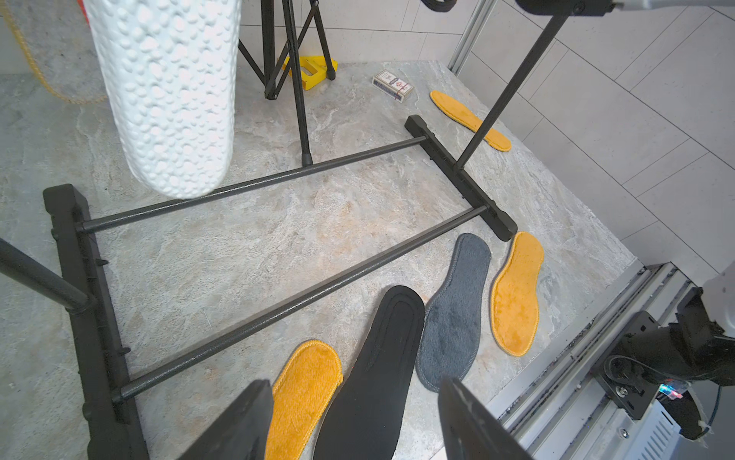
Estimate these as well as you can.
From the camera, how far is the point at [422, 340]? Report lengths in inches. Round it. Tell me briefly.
From the lens, the point at [422, 340] is about 13 in away.

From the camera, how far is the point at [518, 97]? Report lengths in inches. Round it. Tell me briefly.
From the lens, the point at [518, 97] is about 29 in away.

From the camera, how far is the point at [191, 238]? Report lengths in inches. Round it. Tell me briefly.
From the lens, the point at [191, 238] is about 13 in away.

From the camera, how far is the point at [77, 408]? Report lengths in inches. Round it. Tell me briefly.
From the lens, the point at [77, 408] is about 9 in away.

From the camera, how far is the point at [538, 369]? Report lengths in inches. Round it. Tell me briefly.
From the lens, the point at [538, 369] is about 14 in away.

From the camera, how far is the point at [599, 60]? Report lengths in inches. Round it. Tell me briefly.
From the lens, the point at [599, 60] is about 23 in away.

